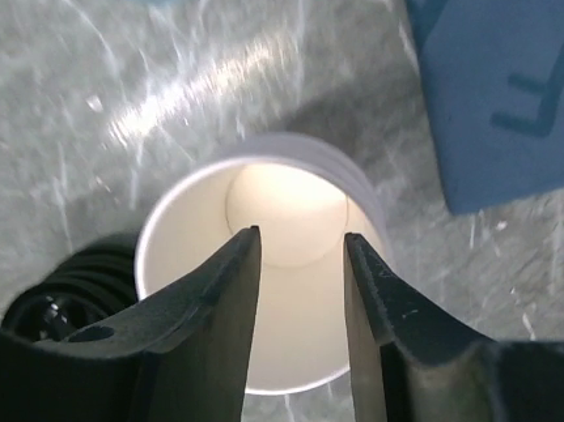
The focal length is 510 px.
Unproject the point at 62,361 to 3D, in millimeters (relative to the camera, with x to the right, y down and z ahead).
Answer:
(-18, 12, 43)

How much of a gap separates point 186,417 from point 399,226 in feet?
0.843

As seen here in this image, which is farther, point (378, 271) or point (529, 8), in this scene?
point (529, 8)

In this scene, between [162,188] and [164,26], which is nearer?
[164,26]

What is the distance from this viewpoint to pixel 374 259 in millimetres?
118

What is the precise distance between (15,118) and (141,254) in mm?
187

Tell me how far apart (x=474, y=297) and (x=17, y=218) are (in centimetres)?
29.4

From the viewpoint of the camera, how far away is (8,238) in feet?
1.110

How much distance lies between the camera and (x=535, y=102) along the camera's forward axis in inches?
10.78

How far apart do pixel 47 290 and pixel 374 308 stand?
8.94 inches

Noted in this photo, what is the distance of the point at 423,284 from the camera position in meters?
0.324

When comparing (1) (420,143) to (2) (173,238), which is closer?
(2) (173,238)

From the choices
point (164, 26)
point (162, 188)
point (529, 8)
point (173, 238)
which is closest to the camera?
point (173, 238)

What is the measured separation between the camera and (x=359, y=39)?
281mm

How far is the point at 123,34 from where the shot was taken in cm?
29.2

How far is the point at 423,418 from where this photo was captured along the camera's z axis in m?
0.045

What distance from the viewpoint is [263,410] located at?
0.364 meters

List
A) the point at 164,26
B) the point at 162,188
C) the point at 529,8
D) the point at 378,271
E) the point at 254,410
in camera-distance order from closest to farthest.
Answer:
the point at 378,271
the point at 529,8
the point at 164,26
the point at 162,188
the point at 254,410

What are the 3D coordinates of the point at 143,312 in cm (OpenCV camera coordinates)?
(-2.3, 1.7, 8.9)

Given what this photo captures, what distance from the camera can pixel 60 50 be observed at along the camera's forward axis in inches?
11.72

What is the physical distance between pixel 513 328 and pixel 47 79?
328 millimetres

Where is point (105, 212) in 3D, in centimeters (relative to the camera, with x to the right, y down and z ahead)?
(-10.9, 0.0, 32.7)

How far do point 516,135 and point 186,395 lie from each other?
26.3 cm
